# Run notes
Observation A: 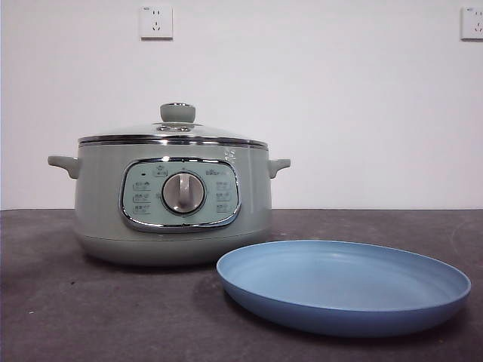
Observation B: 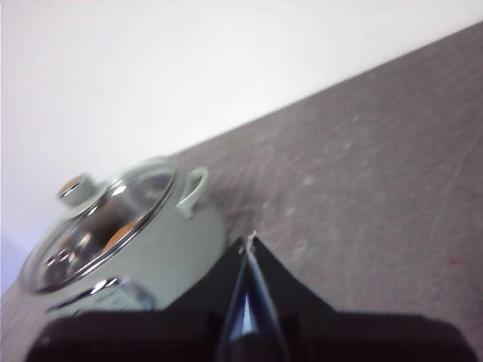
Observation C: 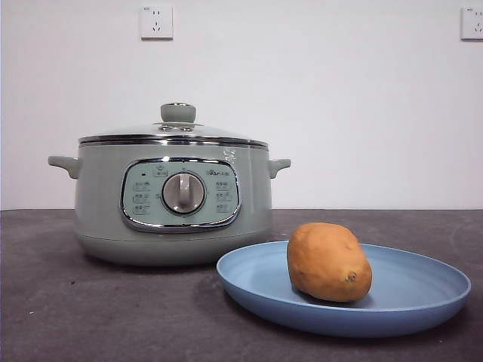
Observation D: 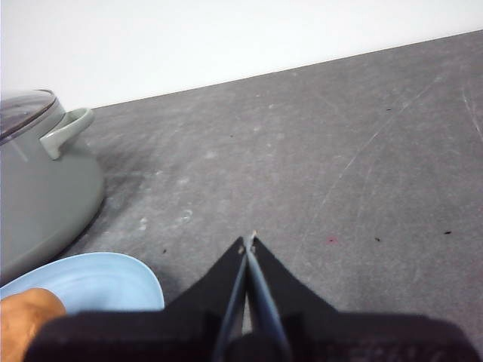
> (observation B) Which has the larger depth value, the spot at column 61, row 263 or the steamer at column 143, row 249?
The spot at column 61, row 263
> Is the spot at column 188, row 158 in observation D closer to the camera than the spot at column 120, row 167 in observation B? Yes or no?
Yes
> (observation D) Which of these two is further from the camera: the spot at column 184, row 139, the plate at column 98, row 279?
The spot at column 184, row 139
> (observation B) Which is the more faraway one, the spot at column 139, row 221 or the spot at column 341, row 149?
The spot at column 341, row 149
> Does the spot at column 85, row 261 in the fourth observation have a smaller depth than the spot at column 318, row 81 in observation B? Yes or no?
Yes
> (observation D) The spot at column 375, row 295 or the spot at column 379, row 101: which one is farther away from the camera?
The spot at column 379, row 101
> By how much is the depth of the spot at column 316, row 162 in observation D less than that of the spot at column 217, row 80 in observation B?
406 mm
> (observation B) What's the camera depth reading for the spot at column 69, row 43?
813 mm
